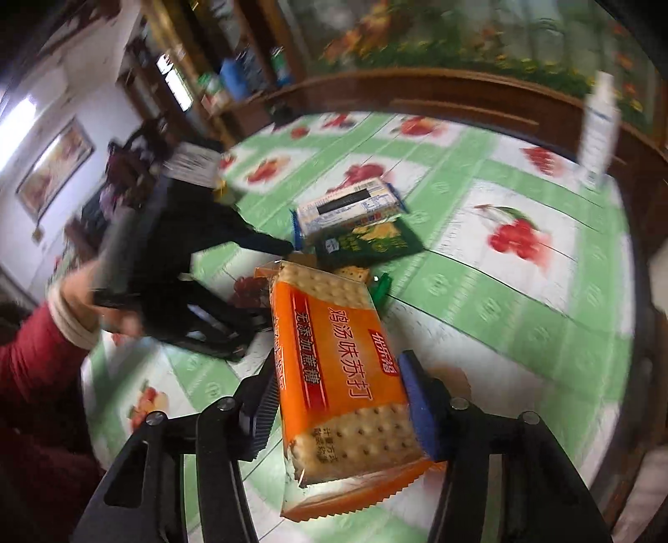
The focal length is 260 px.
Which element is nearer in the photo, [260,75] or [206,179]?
[206,179]

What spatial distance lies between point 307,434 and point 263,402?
0.062ft

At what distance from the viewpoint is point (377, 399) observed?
0.096m

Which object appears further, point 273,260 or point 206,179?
point 273,260

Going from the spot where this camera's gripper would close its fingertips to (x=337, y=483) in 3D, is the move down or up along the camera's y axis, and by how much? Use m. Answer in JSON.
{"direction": "down", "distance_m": 0.031}

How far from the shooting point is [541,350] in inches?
5.88

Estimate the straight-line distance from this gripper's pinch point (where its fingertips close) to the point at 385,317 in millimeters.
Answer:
84

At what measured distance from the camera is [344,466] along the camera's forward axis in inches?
2.85

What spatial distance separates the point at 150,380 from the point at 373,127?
0.535 meters

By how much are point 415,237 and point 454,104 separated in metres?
1.009

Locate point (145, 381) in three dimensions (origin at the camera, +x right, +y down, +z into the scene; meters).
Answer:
(-0.241, 0.117, 0.234)

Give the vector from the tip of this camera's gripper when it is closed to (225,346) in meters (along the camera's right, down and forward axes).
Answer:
(-0.080, 0.004, 0.031)

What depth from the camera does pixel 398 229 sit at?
9.56 inches

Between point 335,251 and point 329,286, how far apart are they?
0.347 feet

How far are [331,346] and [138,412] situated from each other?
11.51 inches

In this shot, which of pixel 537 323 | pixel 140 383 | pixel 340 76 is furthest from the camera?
pixel 340 76

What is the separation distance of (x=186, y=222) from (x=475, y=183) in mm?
299

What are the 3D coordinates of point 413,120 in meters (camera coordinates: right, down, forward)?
(0.135, -0.309, 0.389)

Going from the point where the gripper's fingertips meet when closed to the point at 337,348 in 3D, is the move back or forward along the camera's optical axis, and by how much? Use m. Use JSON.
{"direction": "back", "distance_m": 0.020}

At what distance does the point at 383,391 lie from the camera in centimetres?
10.0

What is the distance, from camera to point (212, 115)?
1615 millimetres

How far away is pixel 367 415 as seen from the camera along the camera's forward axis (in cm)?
8.9

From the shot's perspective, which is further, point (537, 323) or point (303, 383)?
point (537, 323)

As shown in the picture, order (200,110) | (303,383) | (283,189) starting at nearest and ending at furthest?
1. (303,383)
2. (283,189)
3. (200,110)

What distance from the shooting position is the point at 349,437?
0.080 m

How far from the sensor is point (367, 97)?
3.353 ft

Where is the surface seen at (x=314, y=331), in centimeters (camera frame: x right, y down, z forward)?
(-1.2, 1.9, 11.1)
